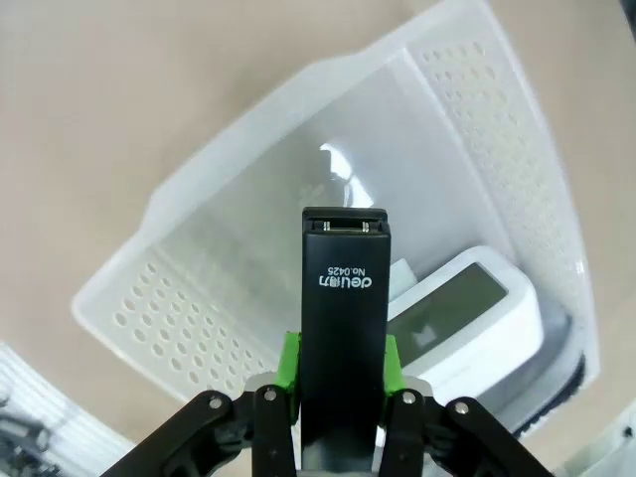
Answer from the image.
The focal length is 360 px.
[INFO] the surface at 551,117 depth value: 20.1 cm
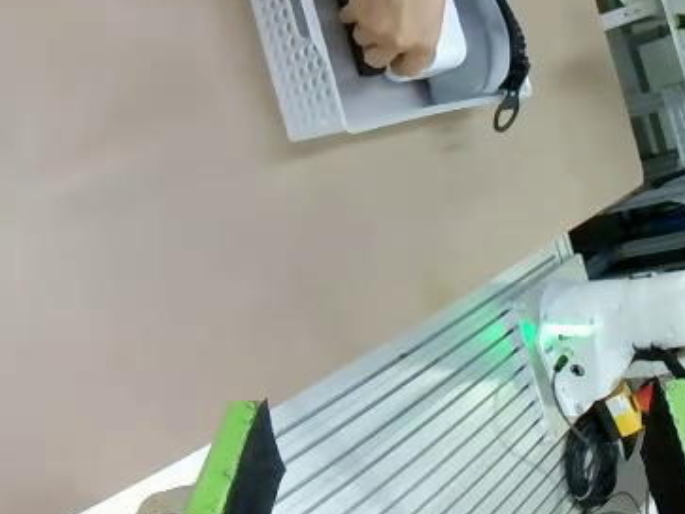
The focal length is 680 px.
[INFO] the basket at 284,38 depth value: 51.2 cm
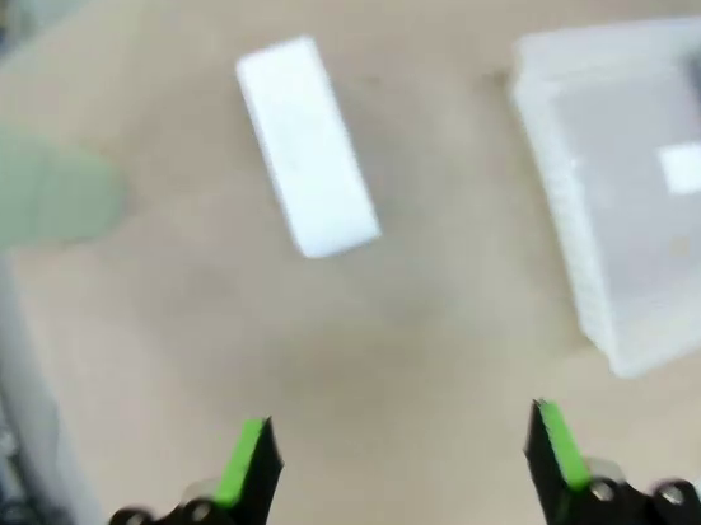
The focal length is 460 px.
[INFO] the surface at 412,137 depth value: 33.0 cm
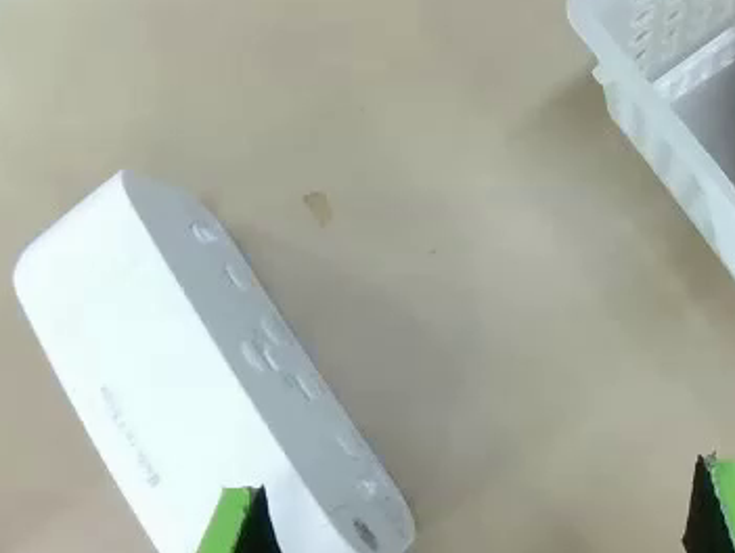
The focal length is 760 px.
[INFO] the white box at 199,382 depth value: 18.9 cm
